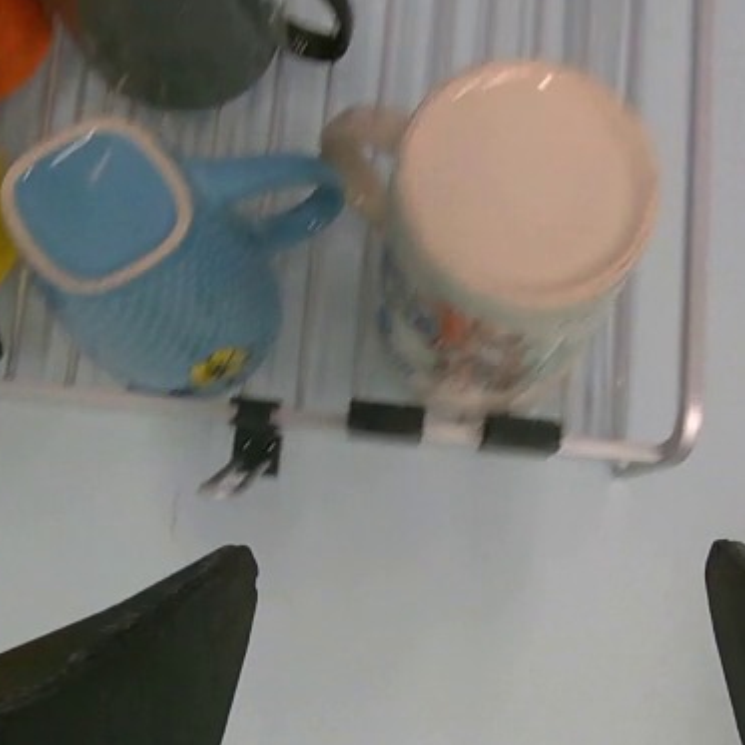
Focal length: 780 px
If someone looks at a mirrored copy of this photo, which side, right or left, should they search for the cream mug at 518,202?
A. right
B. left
B

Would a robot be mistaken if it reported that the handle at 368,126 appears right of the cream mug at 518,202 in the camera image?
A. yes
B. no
A

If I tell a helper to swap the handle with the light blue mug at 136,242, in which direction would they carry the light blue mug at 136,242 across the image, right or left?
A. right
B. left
A

